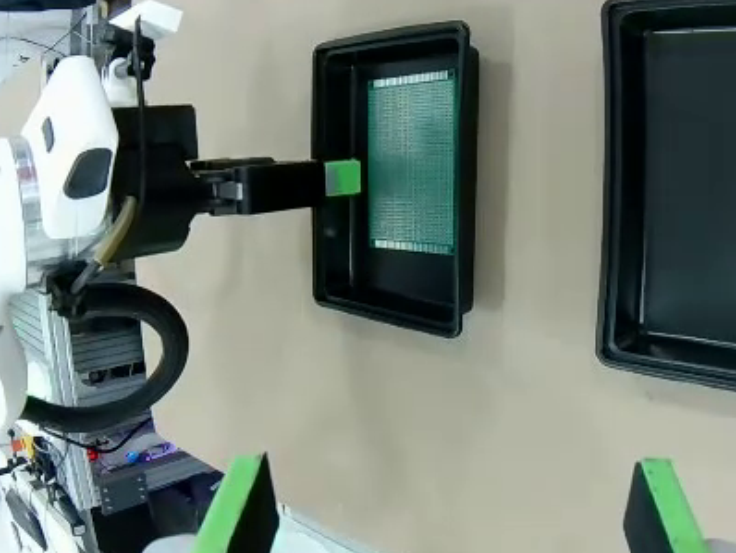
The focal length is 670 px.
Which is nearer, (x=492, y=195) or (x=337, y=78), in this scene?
(x=492, y=195)

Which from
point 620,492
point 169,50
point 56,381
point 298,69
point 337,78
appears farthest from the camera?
point 56,381

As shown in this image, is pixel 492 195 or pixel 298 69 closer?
pixel 492 195

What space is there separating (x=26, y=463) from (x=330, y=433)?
67.72 inches

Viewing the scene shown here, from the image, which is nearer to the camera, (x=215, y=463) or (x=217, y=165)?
(x=217, y=165)

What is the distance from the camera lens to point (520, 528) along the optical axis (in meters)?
0.414

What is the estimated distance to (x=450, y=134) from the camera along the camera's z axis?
415 millimetres

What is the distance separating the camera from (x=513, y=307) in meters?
0.399

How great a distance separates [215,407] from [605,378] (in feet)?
1.455

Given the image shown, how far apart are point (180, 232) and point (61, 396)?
4.700 ft

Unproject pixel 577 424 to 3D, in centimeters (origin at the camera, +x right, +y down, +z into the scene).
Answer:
(12.5, 8.9, 37.5)

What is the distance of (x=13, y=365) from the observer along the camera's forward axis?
1.109ft

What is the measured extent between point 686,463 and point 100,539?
2.551m

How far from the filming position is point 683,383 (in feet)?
1.062

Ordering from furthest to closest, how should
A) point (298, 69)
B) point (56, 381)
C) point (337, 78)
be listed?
point (56, 381), point (298, 69), point (337, 78)

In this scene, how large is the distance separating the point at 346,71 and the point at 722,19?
0.887ft

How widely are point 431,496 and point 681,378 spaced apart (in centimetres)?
23.4

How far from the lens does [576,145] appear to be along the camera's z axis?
35.5 cm

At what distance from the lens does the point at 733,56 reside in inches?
11.07

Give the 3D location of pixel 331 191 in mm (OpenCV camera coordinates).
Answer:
(-24, -56, 433)

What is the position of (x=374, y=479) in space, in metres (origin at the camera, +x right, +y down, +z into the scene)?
(0.003, 0.162, 0.512)

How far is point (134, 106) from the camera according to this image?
34.8 centimetres

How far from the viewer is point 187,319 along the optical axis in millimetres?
697
